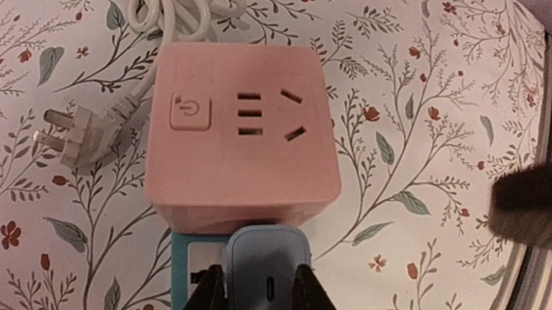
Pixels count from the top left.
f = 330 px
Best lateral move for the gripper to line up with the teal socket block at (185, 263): left.
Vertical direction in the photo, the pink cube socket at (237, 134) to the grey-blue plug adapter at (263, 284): down.
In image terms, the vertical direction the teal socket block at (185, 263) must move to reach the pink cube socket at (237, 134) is up.
